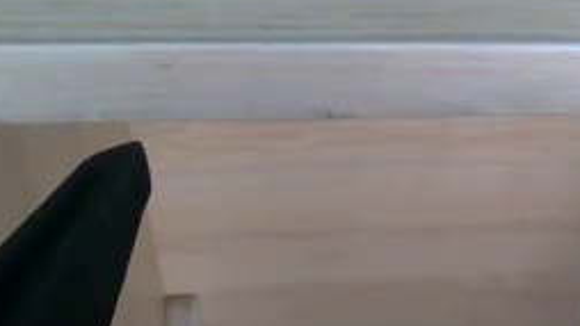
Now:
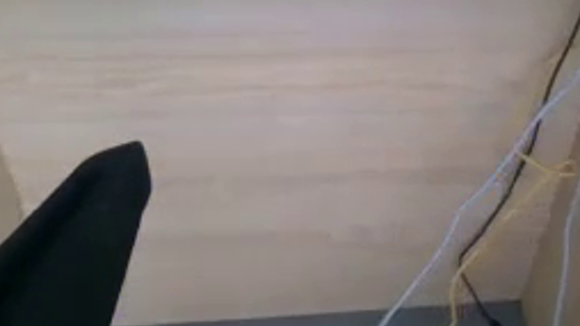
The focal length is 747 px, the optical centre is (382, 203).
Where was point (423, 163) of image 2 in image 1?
out of view
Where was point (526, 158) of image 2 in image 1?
out of view
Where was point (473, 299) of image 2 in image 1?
out of view
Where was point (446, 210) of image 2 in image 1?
out of view
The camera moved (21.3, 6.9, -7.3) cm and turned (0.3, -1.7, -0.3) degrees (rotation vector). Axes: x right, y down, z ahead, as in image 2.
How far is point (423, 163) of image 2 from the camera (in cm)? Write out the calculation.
In image 1: out of view, so can't triangulate
Estimated depth ≈ 95.8 cm
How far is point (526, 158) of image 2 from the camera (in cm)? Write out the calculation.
In image 1: out of view, so can't triangulate
Estimated depth ≈ 96.9 cm
